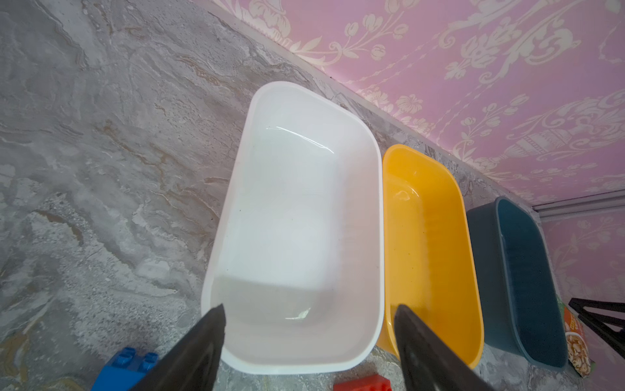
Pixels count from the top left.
[request] Taking the glossy white plastic tub located at (296, 270) as the fixed target, in which direction, right or left, must the blue lego located at (124, 369) travel within the frame?
[reply] Right
[request] To end up at the yellow tub located at (430, 281), should the blue lego located at (124, 369) be nudged left or right?
[reply] Right
[request] To reach where the yellow tub located at (430, 281) sits, must the blue lego located at (124, 369) move closer to the camera or farther from the camera?
[reply] Farther
[request] I need the image direction: is the blue lego located at (124, 369) up or down from the glossy white plastic tub located at (296, 270) in this shot?
[reply] Down
[request] Against the glossy white plastic tub located at (296, 270), is the blue lego located at (124, 369) farther from or nearer to the camera? Reply farther or closer.
[reply] Closer
